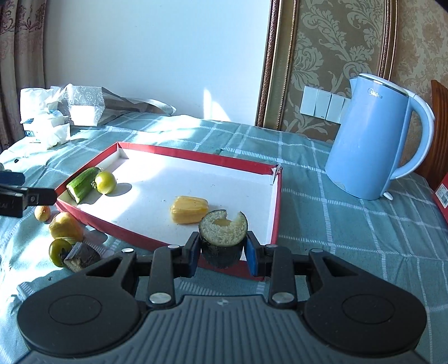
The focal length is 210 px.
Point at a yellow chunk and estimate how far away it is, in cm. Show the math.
Location: (187, 210)
Endpoints: (170, 210), (207, 210)
Apparent size = 207 - 170 = 37 px
True size ≈ 4.7 cm
Depth = focal length · true size / apparent size = 210 · 4.7 / 37 = 26.7 cm
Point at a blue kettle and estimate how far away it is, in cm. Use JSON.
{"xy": [366, 152], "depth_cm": 31.8}
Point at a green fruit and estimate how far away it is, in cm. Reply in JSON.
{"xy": [105, 182], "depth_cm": 28.5}
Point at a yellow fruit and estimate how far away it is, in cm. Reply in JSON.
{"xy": [64, 225], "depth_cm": 19.5}
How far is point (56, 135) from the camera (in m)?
0.40
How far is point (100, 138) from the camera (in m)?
0.47
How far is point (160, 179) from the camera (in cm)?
33.8
